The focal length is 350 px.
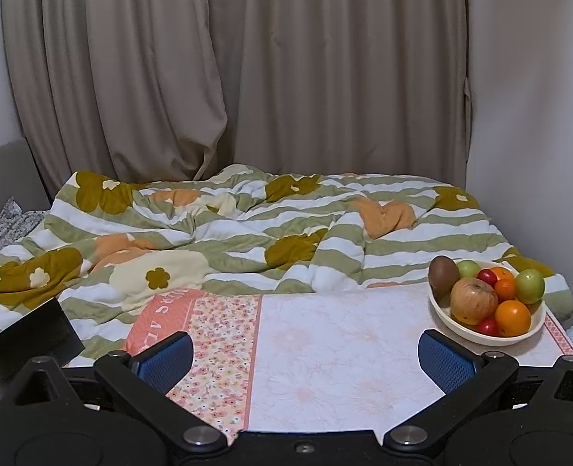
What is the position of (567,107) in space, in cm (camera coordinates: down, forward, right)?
(-40.2, 76.1, 83.7)

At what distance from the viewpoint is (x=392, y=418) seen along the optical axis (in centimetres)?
34.8

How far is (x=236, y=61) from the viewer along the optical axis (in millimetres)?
1382

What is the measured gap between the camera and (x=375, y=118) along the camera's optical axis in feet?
5.02

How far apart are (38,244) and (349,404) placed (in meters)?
1.14

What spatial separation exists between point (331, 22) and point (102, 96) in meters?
1.04

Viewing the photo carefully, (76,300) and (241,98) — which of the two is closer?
(76,300)

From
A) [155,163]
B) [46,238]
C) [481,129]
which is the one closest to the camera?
[46,238]

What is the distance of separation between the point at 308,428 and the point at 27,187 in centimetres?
168.9

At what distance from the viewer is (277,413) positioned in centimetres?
36.8

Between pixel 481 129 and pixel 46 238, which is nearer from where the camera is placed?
pixel 46 238

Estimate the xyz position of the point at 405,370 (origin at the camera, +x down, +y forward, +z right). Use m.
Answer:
(0.175, 0.408, 0.152)

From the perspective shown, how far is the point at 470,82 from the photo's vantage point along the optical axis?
1.32m

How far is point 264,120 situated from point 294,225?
641 mm

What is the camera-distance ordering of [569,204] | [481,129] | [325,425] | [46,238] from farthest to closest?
[481,129]
[46,238]
[569,204]
[325,425]

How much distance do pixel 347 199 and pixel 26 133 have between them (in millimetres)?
1575

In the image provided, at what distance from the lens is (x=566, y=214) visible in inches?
32.75

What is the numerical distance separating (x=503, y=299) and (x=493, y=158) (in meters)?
1.04

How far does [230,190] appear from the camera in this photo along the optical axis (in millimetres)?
1371

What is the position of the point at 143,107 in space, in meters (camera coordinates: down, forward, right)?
(-0.546, 1.360, -0.617)

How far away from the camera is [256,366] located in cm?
43.5

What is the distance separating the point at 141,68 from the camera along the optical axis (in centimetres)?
128.8

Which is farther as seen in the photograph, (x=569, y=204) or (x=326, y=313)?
(x=569, y=204)
